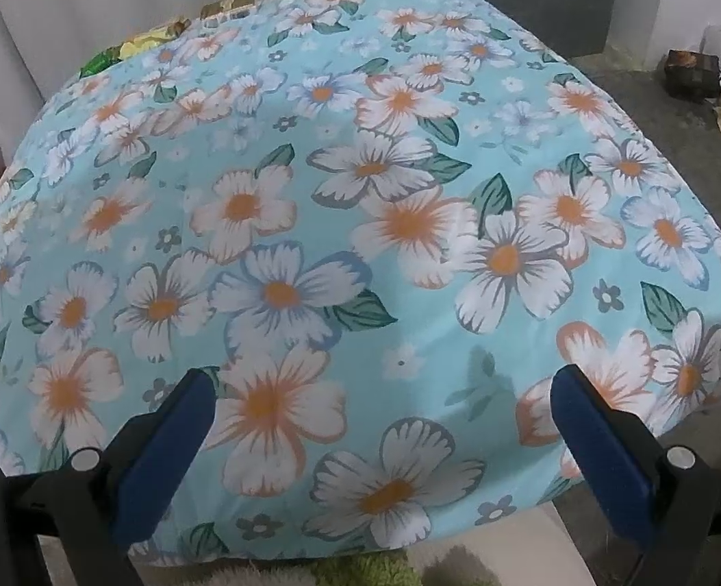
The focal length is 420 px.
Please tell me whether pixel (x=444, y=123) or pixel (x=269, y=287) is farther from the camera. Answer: pixel (x=444, y=123)
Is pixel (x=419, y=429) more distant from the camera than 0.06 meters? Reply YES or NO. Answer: YES
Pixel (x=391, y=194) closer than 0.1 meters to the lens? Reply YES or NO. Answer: NO
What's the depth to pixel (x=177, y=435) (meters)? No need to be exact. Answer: approx. 0.09 meters
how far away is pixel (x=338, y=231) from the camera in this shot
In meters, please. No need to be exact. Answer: approx. 0.22 meters
